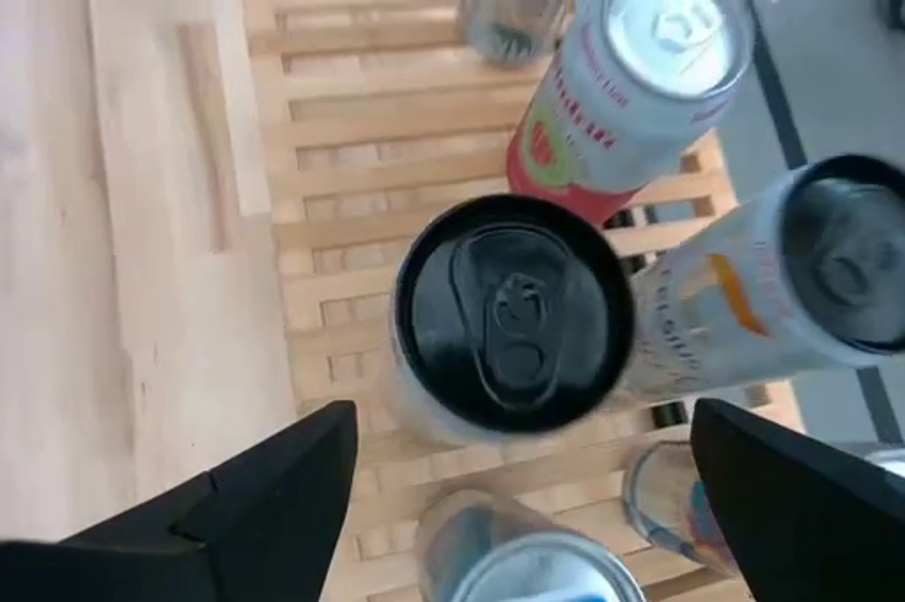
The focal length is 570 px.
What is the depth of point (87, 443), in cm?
39.1
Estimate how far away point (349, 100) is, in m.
0.297
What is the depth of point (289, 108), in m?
0.290
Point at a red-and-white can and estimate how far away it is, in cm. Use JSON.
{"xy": [640, 77], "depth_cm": 18.7}
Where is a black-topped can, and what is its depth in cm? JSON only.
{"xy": [516, 337], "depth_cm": 12.3}
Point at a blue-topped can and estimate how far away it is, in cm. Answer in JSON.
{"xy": [526, 594], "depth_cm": 13.5}
